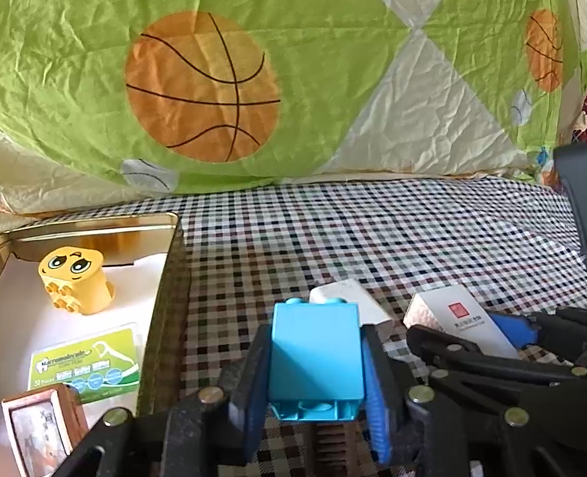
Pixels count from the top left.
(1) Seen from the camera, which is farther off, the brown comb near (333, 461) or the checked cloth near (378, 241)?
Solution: the checked cloth
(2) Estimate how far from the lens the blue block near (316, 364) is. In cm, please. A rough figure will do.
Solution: 10 cm
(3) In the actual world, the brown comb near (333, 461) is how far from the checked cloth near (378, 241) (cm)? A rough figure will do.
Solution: 21 cm
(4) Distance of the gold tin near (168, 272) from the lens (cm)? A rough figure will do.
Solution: 18 cm
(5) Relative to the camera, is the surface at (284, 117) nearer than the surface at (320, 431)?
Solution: no
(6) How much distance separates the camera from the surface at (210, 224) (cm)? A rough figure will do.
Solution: 31 cm
